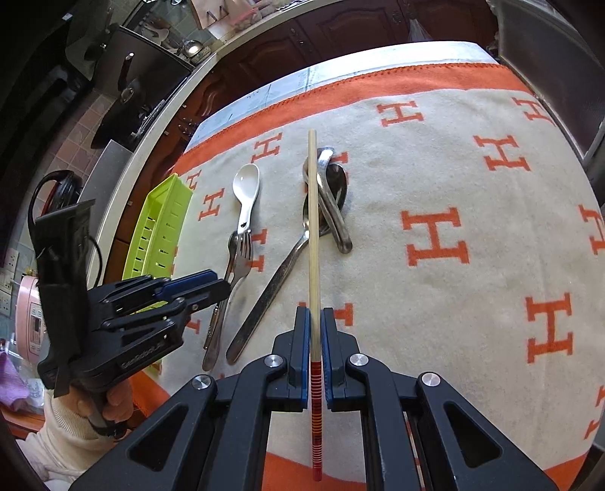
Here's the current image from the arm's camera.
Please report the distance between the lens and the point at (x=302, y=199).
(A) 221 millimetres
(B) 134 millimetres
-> (A)
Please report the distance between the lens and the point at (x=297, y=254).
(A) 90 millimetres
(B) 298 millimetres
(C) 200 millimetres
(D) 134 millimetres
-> (C)
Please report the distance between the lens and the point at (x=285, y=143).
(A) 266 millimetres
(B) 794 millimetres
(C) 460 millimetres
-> (A)
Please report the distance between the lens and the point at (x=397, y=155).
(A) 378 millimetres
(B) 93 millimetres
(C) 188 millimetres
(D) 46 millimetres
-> (C)
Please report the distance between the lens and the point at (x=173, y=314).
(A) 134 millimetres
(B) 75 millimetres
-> (A)
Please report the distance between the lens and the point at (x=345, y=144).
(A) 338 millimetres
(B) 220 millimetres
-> (B)
